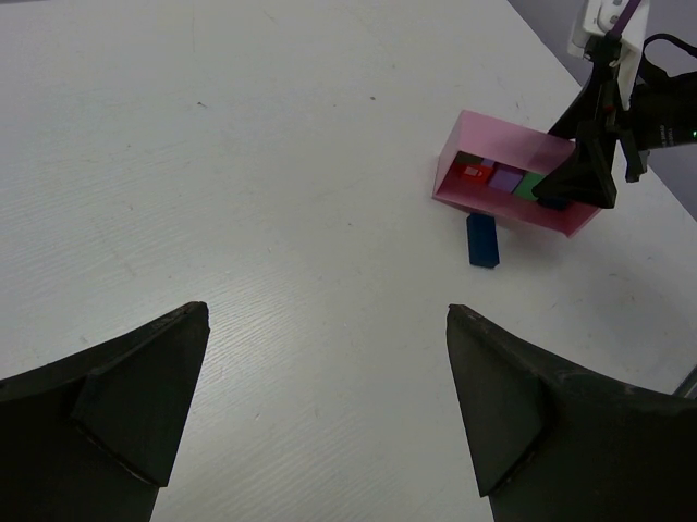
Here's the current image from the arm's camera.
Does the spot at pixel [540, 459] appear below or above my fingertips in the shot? below
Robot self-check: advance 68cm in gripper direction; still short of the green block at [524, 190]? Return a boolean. false
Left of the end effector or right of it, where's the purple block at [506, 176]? right
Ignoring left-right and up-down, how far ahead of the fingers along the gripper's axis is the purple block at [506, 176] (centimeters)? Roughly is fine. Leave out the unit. 29
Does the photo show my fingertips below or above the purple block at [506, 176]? below
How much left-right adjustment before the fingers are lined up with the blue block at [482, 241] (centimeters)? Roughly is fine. 16 to the right
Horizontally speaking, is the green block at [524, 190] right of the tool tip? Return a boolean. true
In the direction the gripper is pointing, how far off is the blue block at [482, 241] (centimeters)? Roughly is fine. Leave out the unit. 24
